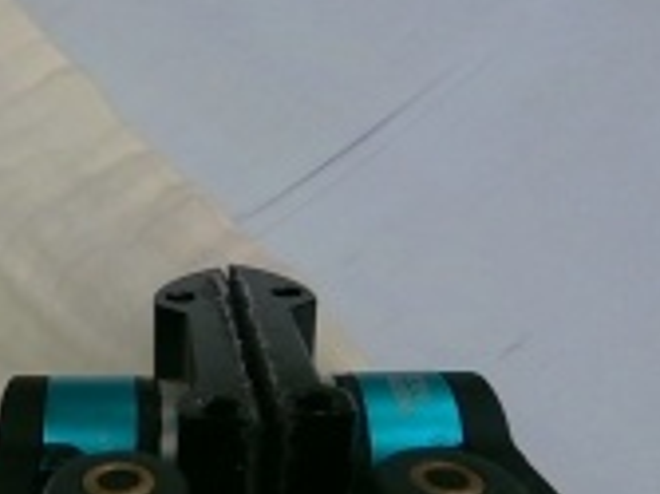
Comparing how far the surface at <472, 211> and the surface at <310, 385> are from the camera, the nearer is the surface at <310, 385>.
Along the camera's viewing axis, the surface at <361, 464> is 8cm out.
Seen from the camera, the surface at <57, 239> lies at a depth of 19cm.
